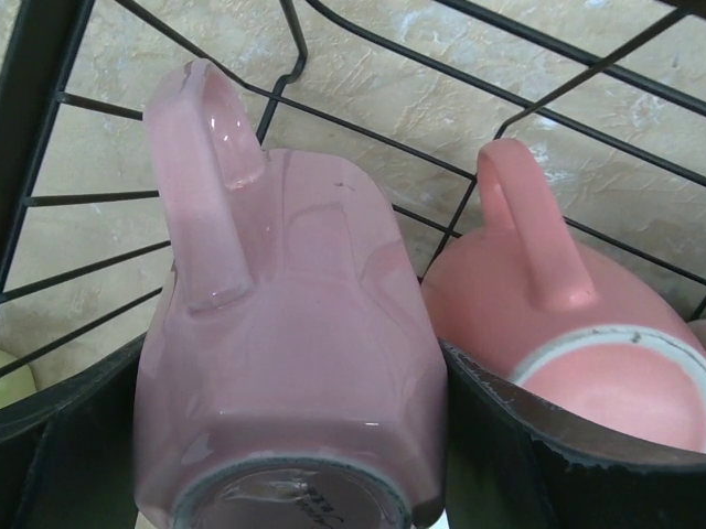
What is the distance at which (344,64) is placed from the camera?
0.235 metres

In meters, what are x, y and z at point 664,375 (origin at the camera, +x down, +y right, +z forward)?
(0.027, 0.077, 0.122)

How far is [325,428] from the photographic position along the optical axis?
0.268ft

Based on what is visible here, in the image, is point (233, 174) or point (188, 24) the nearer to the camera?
point (233, 174)

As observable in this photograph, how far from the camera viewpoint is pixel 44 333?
267mm

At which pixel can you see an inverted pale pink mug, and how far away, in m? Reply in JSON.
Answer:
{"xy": [298, 298], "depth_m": 0.097}

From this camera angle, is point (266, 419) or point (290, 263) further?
point (290, 263)

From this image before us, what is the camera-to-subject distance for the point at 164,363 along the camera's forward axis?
0.091 m

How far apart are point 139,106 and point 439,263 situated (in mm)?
178

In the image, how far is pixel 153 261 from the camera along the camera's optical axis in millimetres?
256

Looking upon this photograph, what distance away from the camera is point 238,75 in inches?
9.35

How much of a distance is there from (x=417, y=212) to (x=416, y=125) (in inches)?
1.68

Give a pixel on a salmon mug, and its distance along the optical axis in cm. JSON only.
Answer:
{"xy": [568, 331], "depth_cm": 12.2}

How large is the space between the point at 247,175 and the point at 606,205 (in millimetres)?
194

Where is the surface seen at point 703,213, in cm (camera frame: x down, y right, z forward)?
(-2.5, 16.7, 23.8)

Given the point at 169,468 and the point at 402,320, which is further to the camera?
the point at 402,320

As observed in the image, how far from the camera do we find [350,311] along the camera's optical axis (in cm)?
9.9

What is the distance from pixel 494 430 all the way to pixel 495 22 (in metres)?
0.102

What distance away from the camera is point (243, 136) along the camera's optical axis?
114mm
